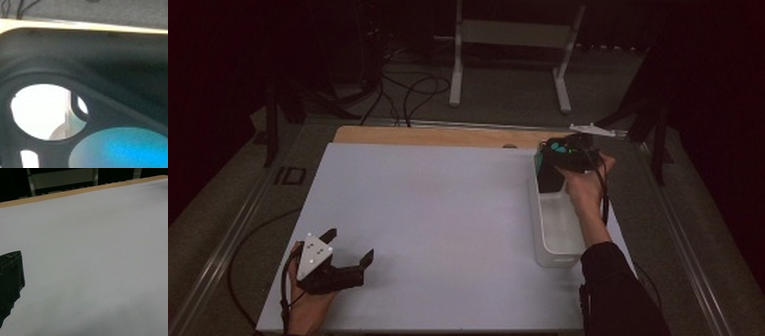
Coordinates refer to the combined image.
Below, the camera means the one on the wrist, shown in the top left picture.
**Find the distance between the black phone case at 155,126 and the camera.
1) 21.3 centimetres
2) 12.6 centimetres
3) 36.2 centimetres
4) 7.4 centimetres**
4

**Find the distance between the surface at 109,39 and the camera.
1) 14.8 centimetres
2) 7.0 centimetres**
2

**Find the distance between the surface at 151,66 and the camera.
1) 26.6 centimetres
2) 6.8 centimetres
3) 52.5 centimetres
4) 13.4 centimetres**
2

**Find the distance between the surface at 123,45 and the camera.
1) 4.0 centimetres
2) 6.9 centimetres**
2

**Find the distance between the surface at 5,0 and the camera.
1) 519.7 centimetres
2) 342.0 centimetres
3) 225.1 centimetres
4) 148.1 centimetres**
4

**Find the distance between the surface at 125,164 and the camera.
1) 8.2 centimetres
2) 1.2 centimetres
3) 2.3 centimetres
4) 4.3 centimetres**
1

